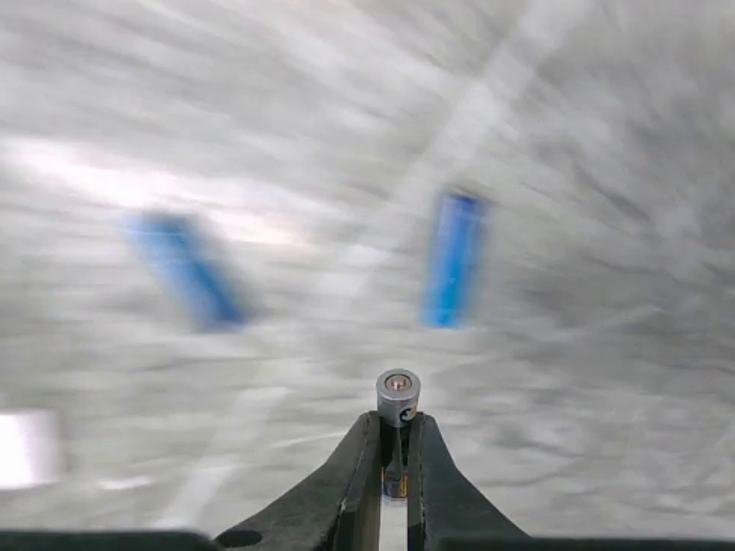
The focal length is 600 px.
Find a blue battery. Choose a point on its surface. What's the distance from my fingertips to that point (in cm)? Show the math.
Where the fingertips would meet: pixel (397, 426), depth ~ 14.9 cm
Blue battery: pixel (456, 246), depth ~ 18.6 cm
Ahead = object depth - fingertip depth = 18.6 - 14.9 = 3.7 cm
Right of the fingertips ~ 1.7 cm
Down from the fingertips ~ -5.2 cm
Straight-line distance = sqrt(ahead**2 + right**2 + down**2) = sqrt(3.7**2 + 1.7**2 + (-5.2)**2) = 6.6 cm
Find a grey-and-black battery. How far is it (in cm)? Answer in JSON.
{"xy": [399, 387], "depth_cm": 14.0}
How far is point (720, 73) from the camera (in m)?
0.167
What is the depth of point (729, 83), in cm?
16.8
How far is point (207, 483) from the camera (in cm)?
24.3
